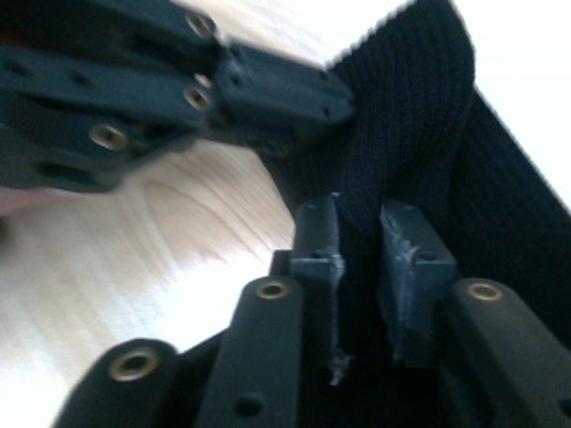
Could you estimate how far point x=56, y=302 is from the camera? around 16.5 centimeters
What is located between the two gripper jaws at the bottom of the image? Dark fabric
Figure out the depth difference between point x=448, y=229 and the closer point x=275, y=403 around 5.4 centimeters
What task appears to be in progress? A dark piece of fabric is apparently being grasped and handled with robotic grippers.
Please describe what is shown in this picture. Dark robotic gripper jaws hold a piece of dark ribbed fabric above a light wood-grain surface, with another dark mechanical gripper or arm part reaching in from the upper left.
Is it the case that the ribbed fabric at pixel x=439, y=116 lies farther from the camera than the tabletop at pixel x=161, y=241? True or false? false
